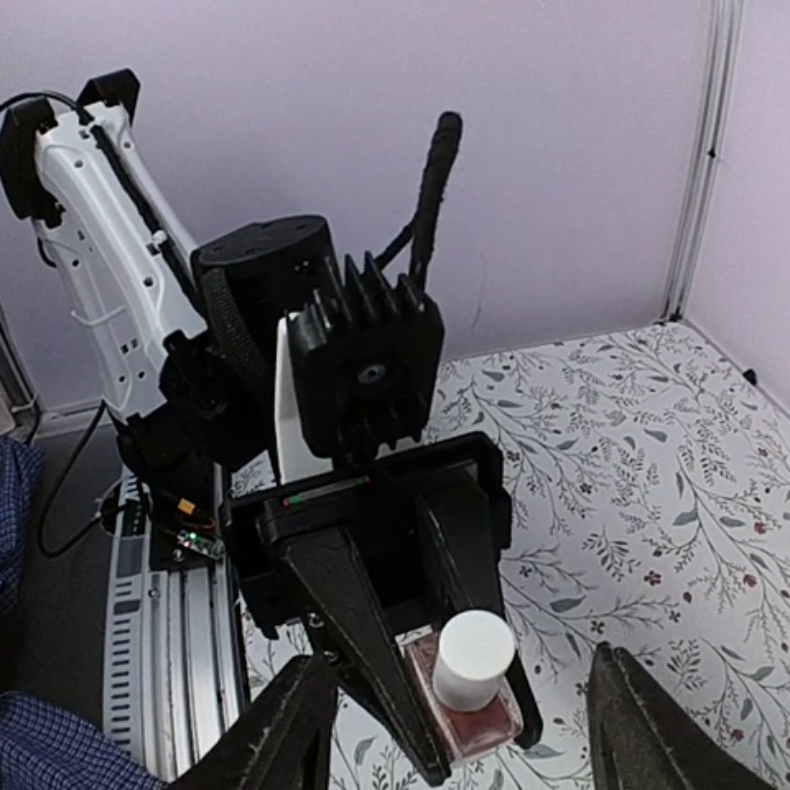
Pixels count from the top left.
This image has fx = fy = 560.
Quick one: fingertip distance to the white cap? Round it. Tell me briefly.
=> The white cap lies roughly 1 centimeter from the fingertips.
